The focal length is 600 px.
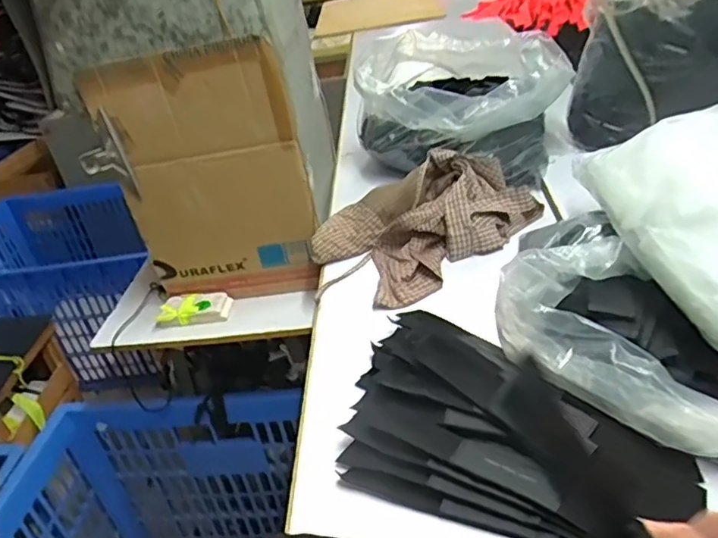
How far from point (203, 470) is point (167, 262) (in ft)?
1.591

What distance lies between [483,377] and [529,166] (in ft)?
1.859

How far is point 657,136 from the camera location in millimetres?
657

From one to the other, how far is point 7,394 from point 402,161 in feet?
3.561

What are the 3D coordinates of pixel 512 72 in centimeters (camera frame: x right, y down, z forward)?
(31.0, -39.9, 120.7)

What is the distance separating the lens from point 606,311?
66.2cm

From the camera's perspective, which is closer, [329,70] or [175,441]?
[175,441]

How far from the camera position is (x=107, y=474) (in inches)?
49.13

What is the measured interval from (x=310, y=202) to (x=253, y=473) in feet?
1.996

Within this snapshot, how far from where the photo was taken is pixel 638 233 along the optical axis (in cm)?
65.6

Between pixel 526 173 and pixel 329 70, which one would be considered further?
pixel 329 70

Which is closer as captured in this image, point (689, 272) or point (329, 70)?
point (689, 272)

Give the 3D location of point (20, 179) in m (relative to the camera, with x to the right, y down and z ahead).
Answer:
(-1.316, -0.347, 2.294)

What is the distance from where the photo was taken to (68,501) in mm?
1158

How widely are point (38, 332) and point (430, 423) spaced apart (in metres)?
1.270

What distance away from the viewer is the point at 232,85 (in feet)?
2.804

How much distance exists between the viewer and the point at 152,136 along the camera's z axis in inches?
35.37

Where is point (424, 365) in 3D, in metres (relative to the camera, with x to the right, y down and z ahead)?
(0.071, 0.106, 0.653)

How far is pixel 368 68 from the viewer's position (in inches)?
45.03

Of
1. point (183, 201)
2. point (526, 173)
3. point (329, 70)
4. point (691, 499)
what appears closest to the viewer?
point (691, 499)

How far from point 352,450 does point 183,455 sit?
720 mm

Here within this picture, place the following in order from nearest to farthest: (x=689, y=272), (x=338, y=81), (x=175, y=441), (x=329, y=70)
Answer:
(x=689, y=272) → (x=175, y=441) → (x=338, y=81) → (x=329, y=70)

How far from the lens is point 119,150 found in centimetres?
90.7
